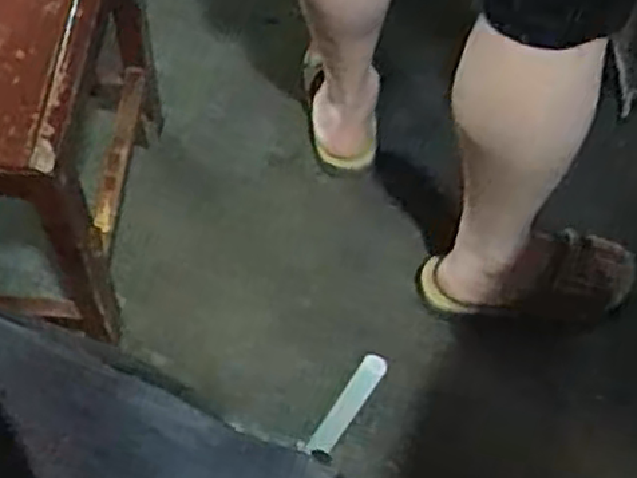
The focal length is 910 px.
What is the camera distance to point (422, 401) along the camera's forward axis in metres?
1.144

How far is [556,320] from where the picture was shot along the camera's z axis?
3.845 ft

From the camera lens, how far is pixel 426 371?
113.2cm

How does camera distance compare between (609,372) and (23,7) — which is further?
(609,372)

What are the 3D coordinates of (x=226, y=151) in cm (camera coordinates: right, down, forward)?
(-12.7, -12.1, 125.4)

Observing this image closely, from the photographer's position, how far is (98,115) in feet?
3.873

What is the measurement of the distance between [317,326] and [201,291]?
0.158 meters

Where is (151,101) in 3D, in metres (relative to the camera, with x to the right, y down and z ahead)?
(-0.214, -0.178, 1.154)

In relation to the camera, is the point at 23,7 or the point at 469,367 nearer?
the point at 23,7

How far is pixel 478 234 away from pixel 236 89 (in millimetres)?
499

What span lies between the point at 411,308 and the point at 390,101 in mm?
329

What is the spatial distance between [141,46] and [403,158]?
1.336ft

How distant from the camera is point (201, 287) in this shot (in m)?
1.174

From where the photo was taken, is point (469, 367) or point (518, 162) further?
point (469, 367)

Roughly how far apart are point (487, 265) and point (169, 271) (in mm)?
400

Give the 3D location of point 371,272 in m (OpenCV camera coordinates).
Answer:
(0.064, 0.041, 1.141)

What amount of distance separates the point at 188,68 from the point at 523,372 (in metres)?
0.672

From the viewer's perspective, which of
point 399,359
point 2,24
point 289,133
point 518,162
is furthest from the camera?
point 289,133

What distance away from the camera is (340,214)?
1.195 meters

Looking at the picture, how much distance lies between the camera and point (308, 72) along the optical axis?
1.327 m

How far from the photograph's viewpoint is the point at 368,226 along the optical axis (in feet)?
3.842

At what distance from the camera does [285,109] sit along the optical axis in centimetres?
136.2

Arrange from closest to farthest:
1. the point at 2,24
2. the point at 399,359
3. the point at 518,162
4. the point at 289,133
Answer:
the point at 2,24 → the point at 518,162 → the point at 399,359 → the point at 289,133
